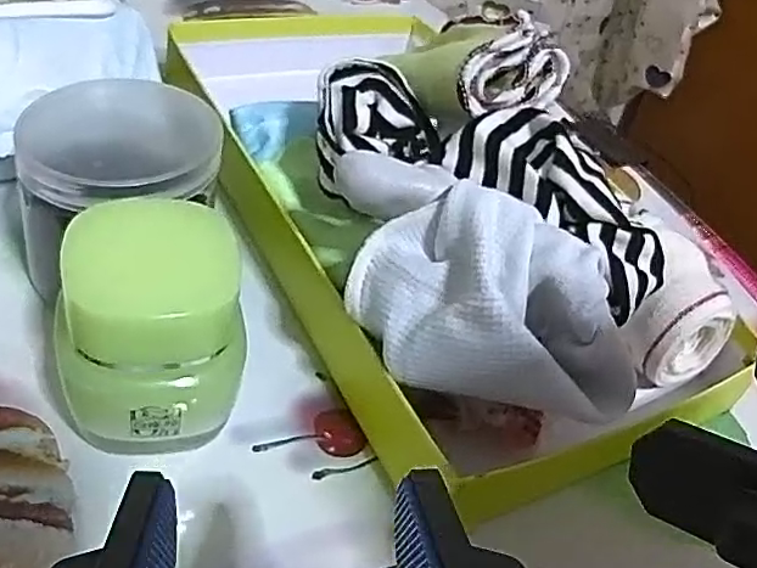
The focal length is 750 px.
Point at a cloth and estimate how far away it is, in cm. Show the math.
Pixel: (475, 298)
Edge pixels: (478, 397), (519, 202)
Size in the image = sqrt((519 - 478)**2 + (397 - 202)**2) = 199 px
Physical size ~ 5.4 cm
Distance = focal length * physical size / size in the image = 750 * 5.4 / 199 = 20.4 cm
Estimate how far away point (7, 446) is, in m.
0.213
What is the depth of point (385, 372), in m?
0.209
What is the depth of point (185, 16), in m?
0.459
